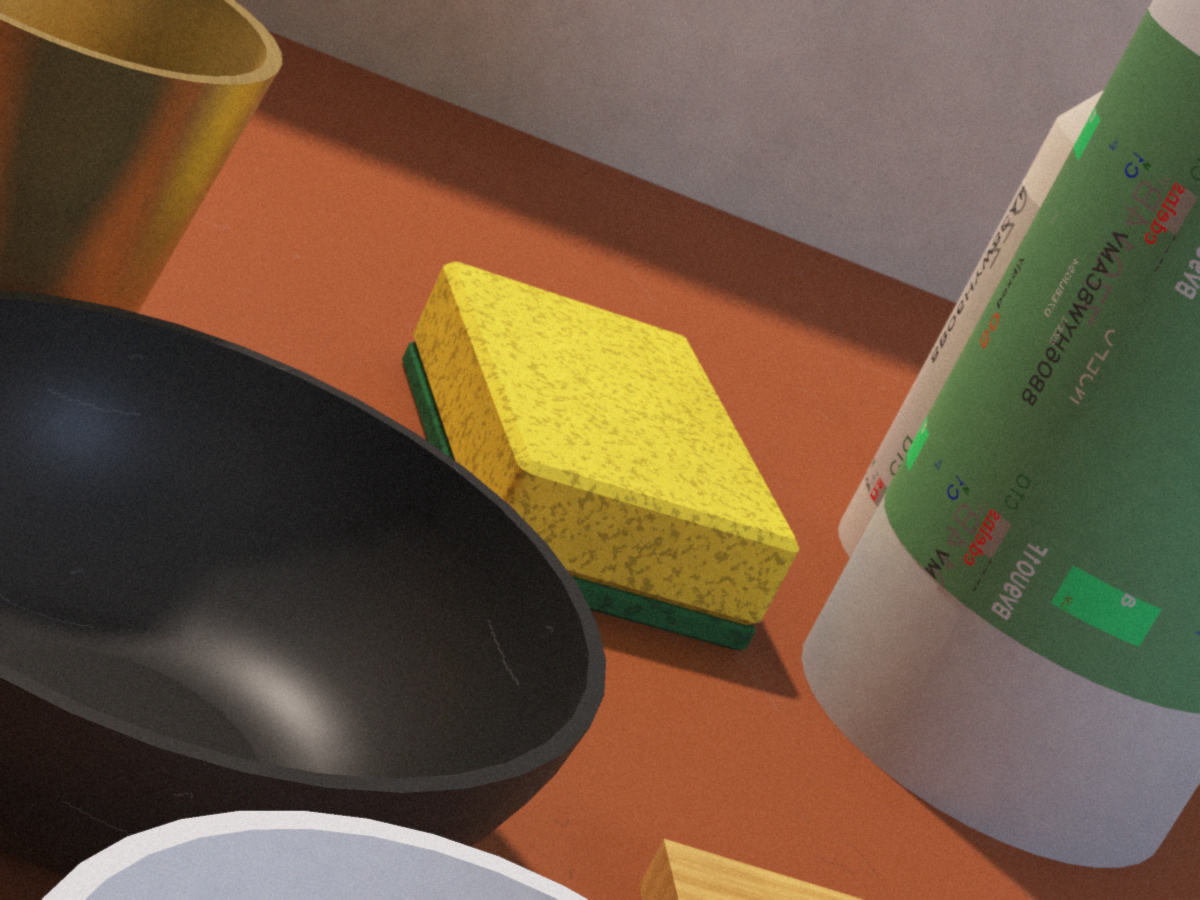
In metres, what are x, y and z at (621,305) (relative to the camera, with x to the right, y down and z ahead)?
(0.006, -0.040, 0.690)

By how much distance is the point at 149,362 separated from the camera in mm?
428

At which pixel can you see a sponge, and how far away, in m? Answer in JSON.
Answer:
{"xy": [603, 452], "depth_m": 0.514}

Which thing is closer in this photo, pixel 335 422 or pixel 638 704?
pixel 335 422

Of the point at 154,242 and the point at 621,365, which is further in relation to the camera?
the point at 621,365

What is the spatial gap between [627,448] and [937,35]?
0.32 m

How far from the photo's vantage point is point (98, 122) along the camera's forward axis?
41.9 cm

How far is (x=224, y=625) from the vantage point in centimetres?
42.6

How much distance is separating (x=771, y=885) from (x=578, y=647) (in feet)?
0.21

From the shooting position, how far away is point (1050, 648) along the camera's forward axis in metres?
0.49

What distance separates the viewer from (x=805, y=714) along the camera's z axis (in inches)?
20.22

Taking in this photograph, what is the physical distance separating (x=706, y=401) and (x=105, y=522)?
0.590ft

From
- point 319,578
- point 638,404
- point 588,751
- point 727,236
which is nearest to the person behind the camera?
point 319,578

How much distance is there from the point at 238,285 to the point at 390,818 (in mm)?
274

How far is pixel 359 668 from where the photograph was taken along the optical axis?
42.1cm

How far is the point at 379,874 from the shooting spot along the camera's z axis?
0.27 m

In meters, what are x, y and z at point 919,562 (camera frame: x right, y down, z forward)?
(0.065, 0.023, 0.501)

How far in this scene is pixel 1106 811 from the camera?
0.50 m
